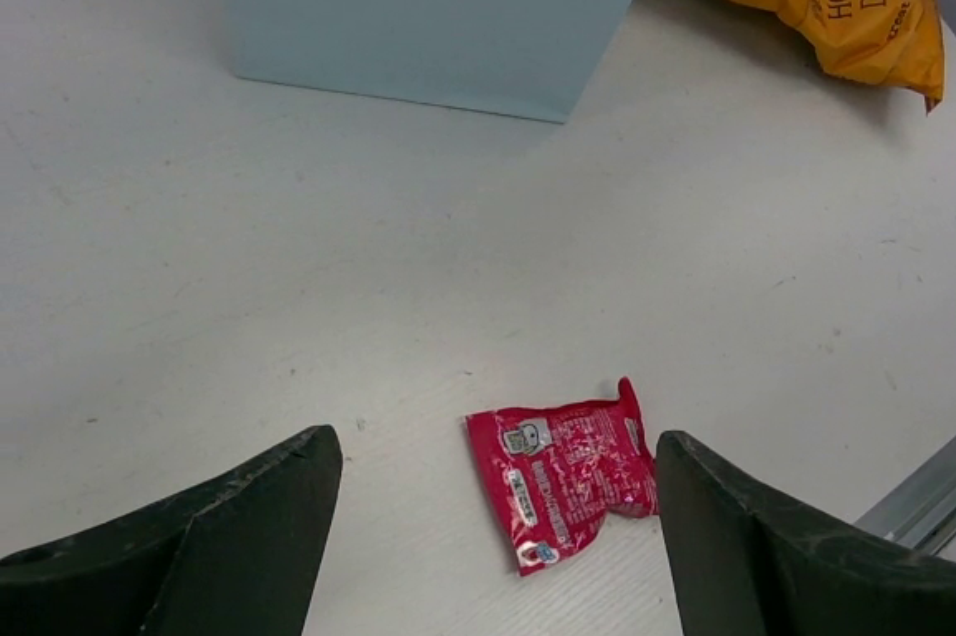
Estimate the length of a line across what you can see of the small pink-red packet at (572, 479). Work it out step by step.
Real size ≈ 7.4 cm
Edges: (549, 409), (592, 539)
Size in pixels = √((592 − 549)² + (539 − 409)²) = 137 px
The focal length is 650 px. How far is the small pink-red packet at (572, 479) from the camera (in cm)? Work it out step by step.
Distance = focal length × real size / size in pixels = 650 × 7.4 / 137 = 35.1 cm
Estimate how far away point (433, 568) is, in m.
0.33
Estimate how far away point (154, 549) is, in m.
0.08
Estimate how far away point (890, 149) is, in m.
0.53
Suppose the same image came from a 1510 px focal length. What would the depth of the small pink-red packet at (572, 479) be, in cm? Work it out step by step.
Distance = focal length × real size / size in pixels = 1510 × 7.4 / 137 = 81.6 cm
